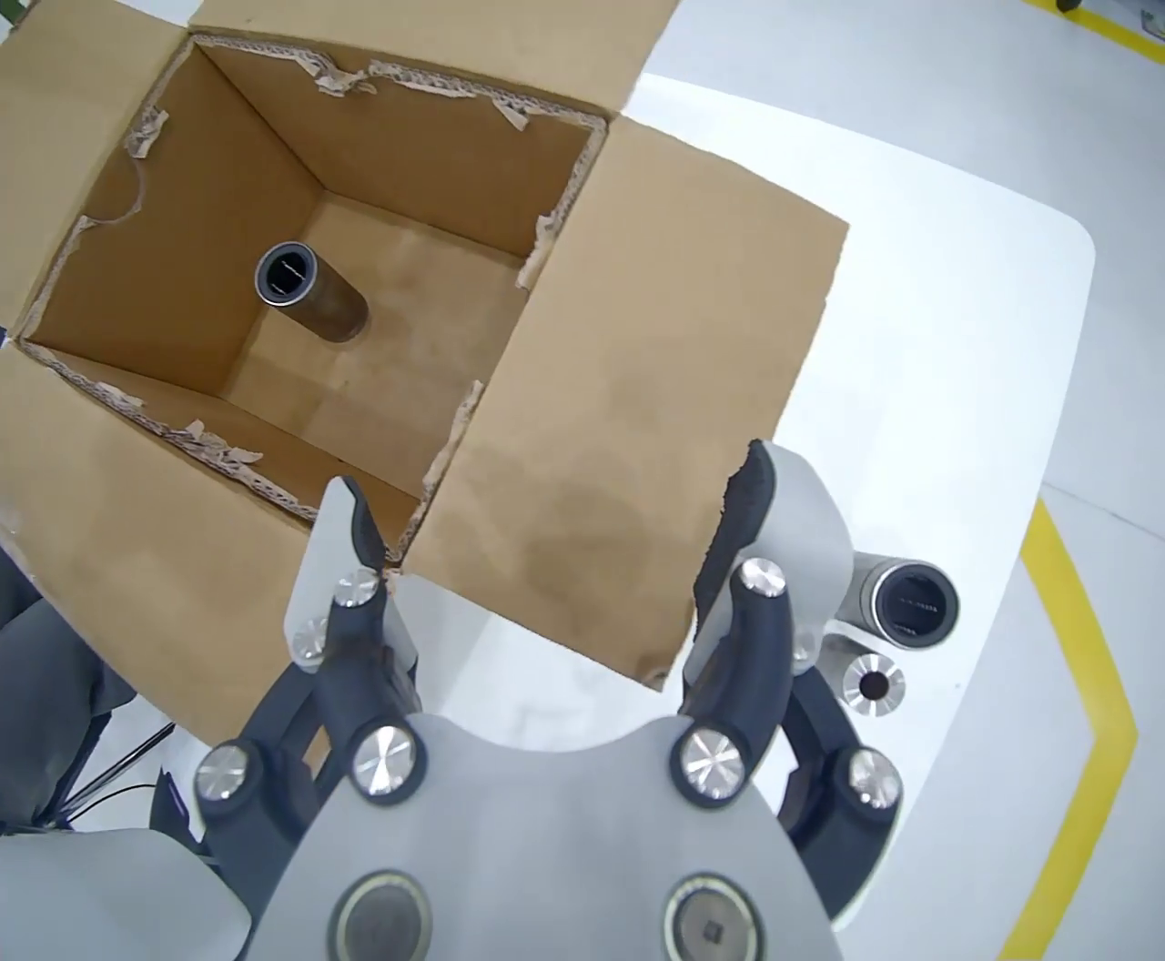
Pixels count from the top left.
Q: Would turning the camera right swing it toward or away from the metal cylinder at (x=297, y=281)?
A: away from
Q: If the photo were rotated 180 degrees, which side would the metal cylinder at (x=297, y=281) end up on, right or left?
A: right
